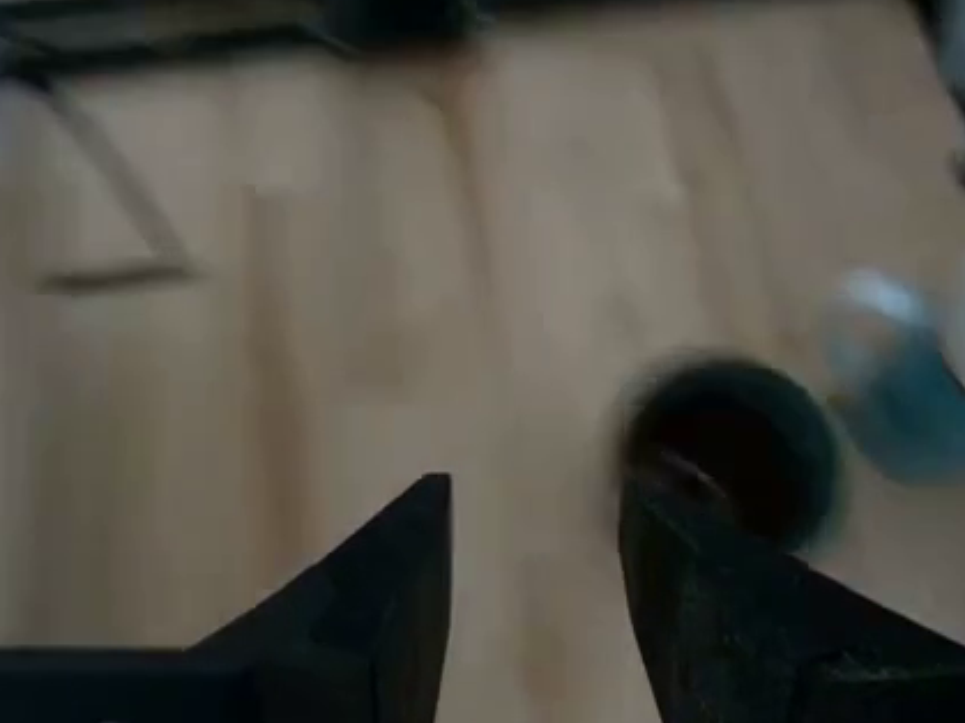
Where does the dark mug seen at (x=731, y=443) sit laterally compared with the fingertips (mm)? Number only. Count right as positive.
113
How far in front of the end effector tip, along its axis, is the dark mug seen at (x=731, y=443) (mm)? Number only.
242
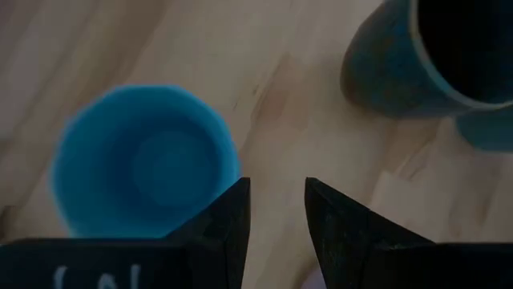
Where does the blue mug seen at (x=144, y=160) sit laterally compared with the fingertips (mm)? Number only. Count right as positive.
-103
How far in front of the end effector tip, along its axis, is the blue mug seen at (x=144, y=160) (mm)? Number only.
97
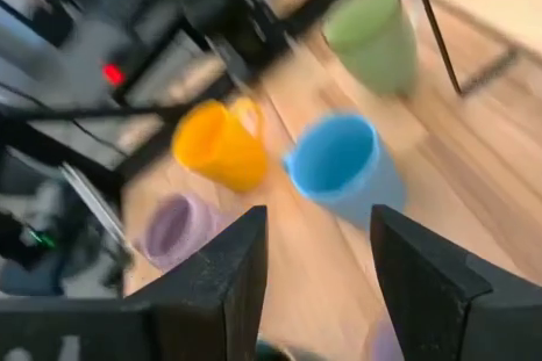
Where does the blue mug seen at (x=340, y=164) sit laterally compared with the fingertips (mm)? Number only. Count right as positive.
43
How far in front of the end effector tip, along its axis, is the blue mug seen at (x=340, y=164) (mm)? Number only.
274
